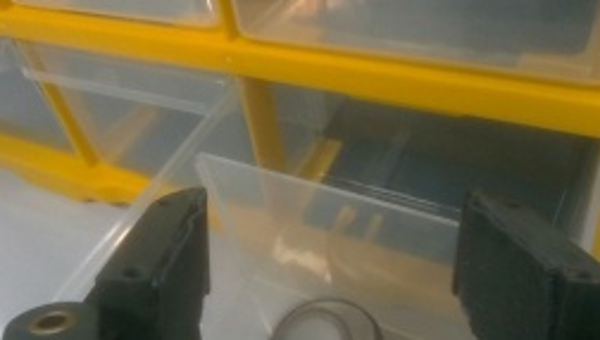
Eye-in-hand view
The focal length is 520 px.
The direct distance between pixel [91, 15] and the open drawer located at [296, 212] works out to 4.7 inches.
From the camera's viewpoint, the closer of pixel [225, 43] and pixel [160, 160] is pixel [225, 43].
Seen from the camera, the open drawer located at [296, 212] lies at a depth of 6.6 inches.
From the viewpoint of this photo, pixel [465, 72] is 5.8 inches away.
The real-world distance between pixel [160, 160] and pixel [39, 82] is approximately 2.7 inches.
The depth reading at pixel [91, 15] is 8.2 inches.
